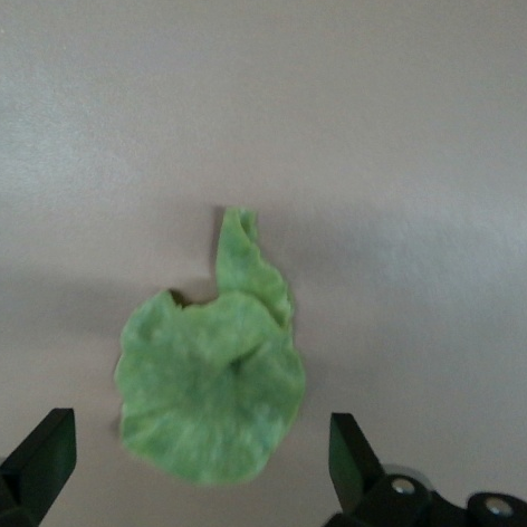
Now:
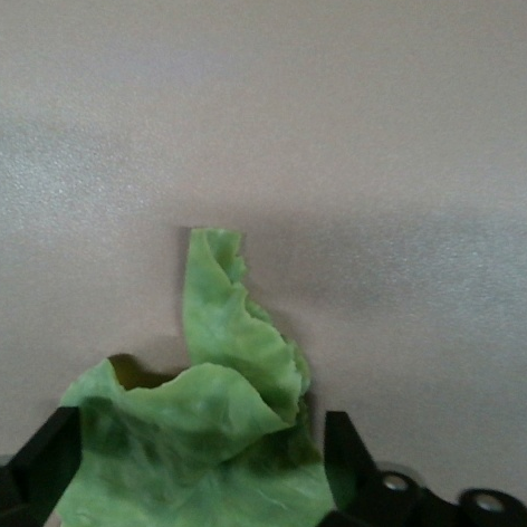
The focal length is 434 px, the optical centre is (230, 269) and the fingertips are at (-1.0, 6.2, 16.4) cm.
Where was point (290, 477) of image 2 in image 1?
[280, 368]
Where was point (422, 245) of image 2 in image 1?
[368, 225]
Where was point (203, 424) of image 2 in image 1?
[229, 330]
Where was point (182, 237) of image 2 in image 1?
[216, 212]
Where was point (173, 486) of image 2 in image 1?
[203, 374]
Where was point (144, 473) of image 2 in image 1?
[184, 367]
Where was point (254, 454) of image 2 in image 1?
[260, 350]
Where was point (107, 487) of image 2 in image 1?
[158, 376]
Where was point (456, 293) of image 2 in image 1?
[387, 257]
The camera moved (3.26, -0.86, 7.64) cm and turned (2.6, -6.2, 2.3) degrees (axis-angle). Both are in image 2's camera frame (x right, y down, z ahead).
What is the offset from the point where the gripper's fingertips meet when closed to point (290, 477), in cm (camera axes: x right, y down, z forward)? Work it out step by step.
In image 1: (280, 368)
Lens distortion: small
Without the rotation = (280, 368) rotated by (-2.6, 6.2, -2.3) degrees = (334, 388)
Disparity in y = 388 - 477 = -89 px
Pixels from centre = 388 - 269 = 119 px
Depth = (focal length * move down - pixels from centre * move ahead) / disparity = (434 * (-0.86) - 119 * 7.64) / (-89) = (-373.24 - 909.16) / (-89) = -1282.4 / (-89) = 14.4 cm
Right of the camera = (x - centre x) * depth / focal length = (290 - 230) * 14.4 / 434 = 2.0 cm
Down from the camera = (y - centre y) * depth / focal length = (477 - 269) * 14.4 / 434 = 6.9 cm
Offset = (right, down, depth) - fingertips = (2.0, 6.9, 14.4) - (-1.0, 6.2, 16.4) = (3.0, 0.7, -2.0) cm
If I closed now, would that point be between the fingertips? maybe
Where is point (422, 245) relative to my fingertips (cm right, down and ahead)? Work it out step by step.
In image 1: (368, 225)
Lens distortion: small
Without the rotation = (368, 225) rotated by (-2.6, 6.2, -2.3) degrees = (420, 237)
Disparity in y = 237 - 245 = -8 px, too small to triangulate
Estimated depth ≈ 14.8 cm
Right of the camera = (x - centre x) * depth / focal length = (422 - 230) * 14.8 / 434 = 6.5 cm
Down from the camera = (y - centre y) * depth / focal length = (245 - 269) * 14.8 / 434 = -0.8 cm
Offset = (right, down, depth) - fingertips = (6.5, -0.8, 14.8) - (-1.0, 6.2, 16.4) = (7.5, -7.0, -1.6) cm
If I closed now, would that point be between the fingertips? no
